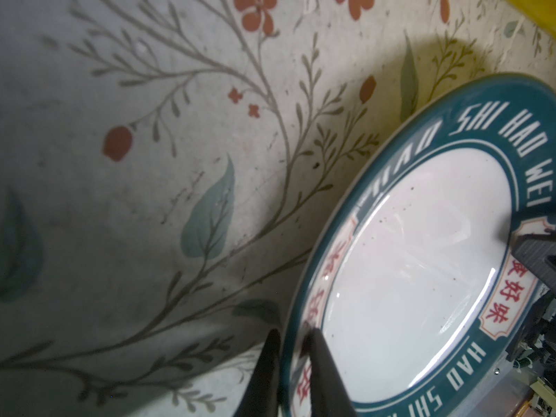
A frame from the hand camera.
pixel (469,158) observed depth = 11 cm.
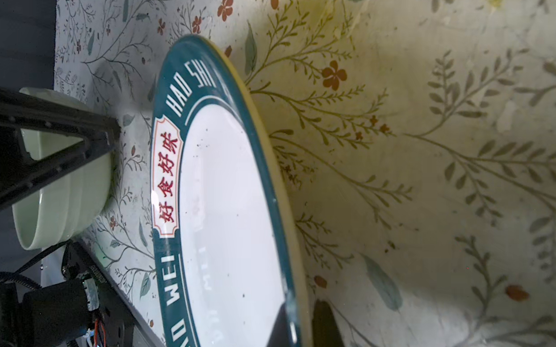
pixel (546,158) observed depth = 9 cm.
